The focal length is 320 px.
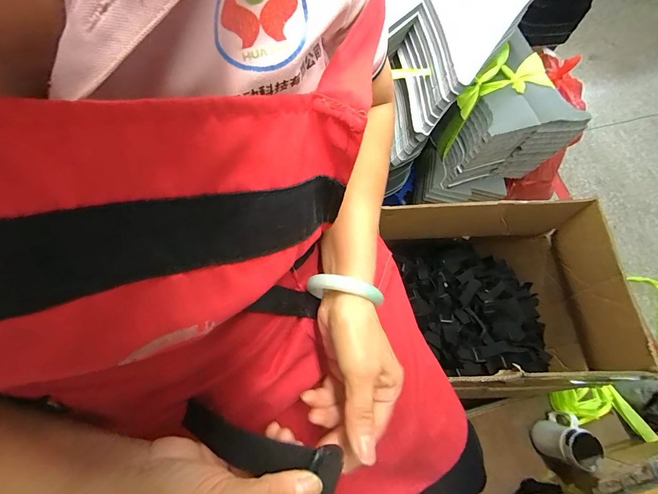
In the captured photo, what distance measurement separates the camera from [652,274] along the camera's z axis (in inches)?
44.88

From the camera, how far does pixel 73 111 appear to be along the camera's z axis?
0.397ft

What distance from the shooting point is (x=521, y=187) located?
96.4cm

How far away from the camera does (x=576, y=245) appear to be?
2.364ft

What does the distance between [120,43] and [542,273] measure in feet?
3.239

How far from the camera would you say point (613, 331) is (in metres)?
0.627

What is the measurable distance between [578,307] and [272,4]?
861mm

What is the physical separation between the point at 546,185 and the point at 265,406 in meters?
0.990

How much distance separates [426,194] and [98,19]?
0.831 m

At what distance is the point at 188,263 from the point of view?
0.184 meters

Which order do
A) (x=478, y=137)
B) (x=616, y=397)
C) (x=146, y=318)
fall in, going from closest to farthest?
(x=146, y=318), (x=478, y=137), (x=616, y=397)

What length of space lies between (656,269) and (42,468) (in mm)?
1644

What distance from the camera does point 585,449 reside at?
691 millimetres

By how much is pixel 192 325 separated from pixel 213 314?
0.041 feet

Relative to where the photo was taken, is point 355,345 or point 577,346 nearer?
point 355,345

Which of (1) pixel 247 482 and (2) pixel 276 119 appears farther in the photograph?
(1) pixel 247 482

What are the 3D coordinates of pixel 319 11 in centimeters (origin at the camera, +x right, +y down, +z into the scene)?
(-0.5, -11.4, 15.6)

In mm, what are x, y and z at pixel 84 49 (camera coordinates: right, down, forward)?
(-89, -72, 118)

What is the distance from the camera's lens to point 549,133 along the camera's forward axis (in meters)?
0.712

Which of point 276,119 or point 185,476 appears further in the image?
point 185,476

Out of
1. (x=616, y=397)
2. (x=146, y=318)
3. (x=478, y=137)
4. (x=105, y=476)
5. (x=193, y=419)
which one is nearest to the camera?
(x=146, y=318)

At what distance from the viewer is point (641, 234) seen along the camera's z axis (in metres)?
1.152

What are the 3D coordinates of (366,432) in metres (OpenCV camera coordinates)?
(0.027, 0.136, 0.236)
